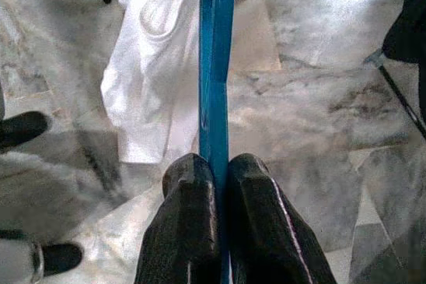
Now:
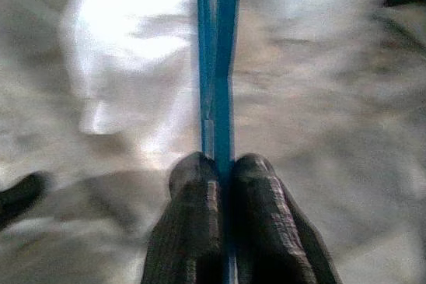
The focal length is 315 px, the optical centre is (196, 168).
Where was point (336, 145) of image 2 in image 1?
[305, 161]
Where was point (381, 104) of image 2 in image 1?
[352, 136]
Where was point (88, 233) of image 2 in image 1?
[68, 179]
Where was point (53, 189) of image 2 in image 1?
[45, 131]
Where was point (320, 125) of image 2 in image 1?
[296, 140]
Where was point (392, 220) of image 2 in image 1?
[333, 236]
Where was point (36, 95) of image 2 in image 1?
[49, 40]
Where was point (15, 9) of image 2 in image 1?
out of view
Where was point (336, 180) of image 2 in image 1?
[296, 191]
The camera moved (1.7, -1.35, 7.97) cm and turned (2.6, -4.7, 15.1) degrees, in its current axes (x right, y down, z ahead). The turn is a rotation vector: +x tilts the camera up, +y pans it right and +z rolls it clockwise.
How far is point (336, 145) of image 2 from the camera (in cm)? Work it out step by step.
Match in image 1: (305, 161)
Lens distortion: small
With the camera's turn undone = (305, 161) rotated by (-2.6, 4.7, -15.1) degrees = (330, 143)
Disparity in x = 330 − 336 = -6 px, too small to triangulate
Estimated depth ≈ 85.2 cm
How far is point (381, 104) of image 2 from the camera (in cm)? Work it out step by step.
Match in image 1: (352, 136)
Lens distortion: small
With the camera's turn undone = (352, 136) rotated by (-2.6, 4.7, -15.1) degrees = (372, 105)
Disparity in x = 372 − 381 = -9 px, too small to triangulate
Estimated depth ≈ 89.3 cm
